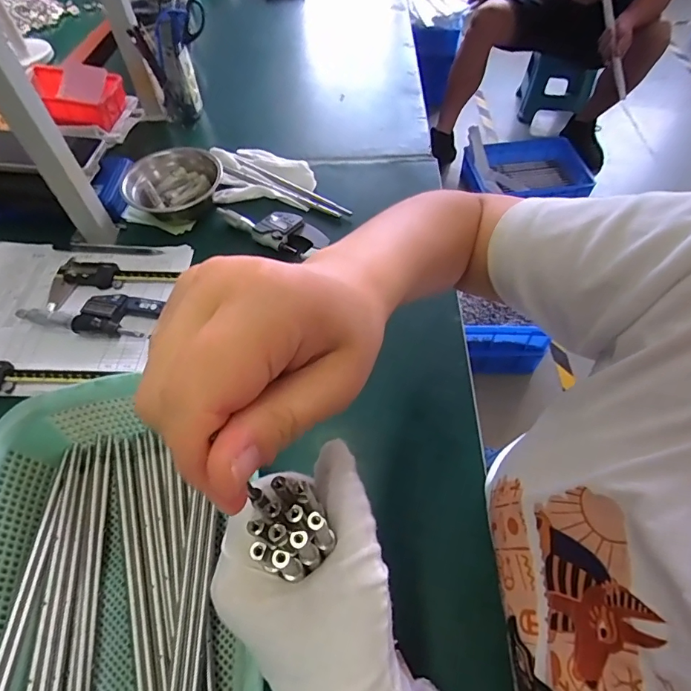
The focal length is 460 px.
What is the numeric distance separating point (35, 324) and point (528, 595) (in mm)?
544

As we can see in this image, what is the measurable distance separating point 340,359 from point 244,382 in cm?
3.7

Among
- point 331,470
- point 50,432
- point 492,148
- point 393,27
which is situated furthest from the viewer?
point 492,148

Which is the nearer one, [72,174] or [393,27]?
[72,174]

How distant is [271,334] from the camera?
12.9 centimetres

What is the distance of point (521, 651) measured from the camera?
0.856 feet

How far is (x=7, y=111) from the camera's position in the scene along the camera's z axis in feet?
1.450

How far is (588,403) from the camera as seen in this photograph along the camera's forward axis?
0.253 meters

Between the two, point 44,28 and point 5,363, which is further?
point 44,28

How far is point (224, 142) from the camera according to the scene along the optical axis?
0.783 meters

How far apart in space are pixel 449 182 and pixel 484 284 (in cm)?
150.6

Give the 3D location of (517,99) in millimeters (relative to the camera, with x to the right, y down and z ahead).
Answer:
(677, -967, 1819)

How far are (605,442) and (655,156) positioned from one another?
5.852 feet

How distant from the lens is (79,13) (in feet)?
3.152

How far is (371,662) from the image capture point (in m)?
0.182

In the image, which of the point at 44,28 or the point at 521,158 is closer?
the point at 44,28

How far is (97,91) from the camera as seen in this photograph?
71.3cm

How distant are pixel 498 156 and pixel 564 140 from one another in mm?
230

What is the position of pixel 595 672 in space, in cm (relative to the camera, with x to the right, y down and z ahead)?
(12.1, 15.9, 22.4)

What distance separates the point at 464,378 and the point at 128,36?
0.633 m

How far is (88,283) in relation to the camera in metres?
0.546

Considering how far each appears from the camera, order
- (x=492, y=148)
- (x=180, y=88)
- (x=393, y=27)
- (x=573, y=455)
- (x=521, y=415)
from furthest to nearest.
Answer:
(x=492, y=148) → (x=521, y=415) → (x=393, y=27) → (x=180, y=88) → (x=573, y=455)

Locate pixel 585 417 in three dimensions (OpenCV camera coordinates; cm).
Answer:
(13.1, 4.0, 25.2)
